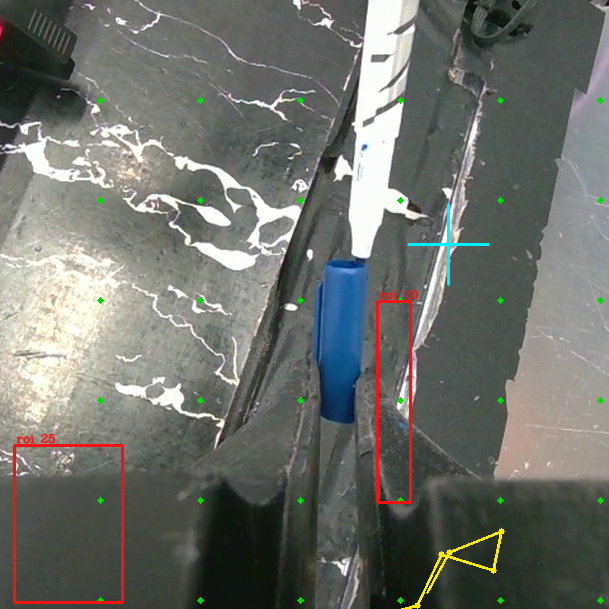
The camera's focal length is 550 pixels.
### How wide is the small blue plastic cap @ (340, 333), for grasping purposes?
My estimate is 0.012 metres.

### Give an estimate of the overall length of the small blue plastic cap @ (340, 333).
I'd say 0.041 metres.

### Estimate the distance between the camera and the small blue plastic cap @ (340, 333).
It's roughly 0.136 metres from the lens.

